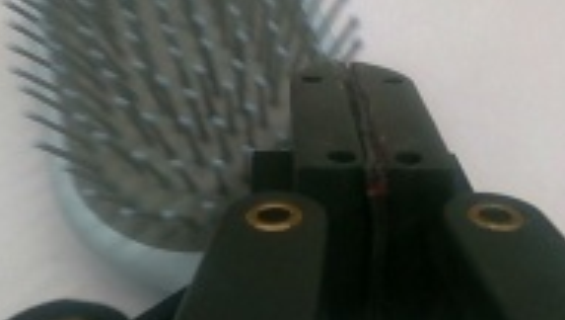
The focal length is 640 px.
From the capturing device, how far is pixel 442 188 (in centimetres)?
8.5

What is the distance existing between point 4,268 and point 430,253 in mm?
104

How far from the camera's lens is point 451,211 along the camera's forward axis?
0.078m

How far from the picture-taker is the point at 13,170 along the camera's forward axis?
0.521ft

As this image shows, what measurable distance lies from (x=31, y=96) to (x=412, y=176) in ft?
0.392

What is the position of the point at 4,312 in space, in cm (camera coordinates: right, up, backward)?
(-6.0, -3.3, -14.1)

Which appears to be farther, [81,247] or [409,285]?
[81,247]

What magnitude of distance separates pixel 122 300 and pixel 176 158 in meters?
0.038

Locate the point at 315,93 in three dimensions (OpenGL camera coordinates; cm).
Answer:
(0.6, 1.1, -10.6)

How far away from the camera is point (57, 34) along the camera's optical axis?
13.7 centimetres

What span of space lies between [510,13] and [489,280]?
0.437ft

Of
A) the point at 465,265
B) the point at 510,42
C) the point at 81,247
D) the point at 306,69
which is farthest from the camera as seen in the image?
the point at 510,42

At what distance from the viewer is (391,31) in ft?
0.580

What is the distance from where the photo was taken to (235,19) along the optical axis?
13.6cm

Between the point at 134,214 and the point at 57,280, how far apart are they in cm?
4.3

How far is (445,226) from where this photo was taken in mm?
76

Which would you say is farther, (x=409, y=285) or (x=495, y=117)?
(x=495, y=117)

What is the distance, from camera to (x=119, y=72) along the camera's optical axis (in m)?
0.128

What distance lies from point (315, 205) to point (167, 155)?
0.045m

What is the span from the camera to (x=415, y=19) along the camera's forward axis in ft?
0.587

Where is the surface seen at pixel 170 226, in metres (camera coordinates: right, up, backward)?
(-0.019, -0.011, -0.111)

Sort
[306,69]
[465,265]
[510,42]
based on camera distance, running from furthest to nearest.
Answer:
[510,42], [306,69], [465,265]

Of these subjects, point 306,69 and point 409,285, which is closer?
point 409,285
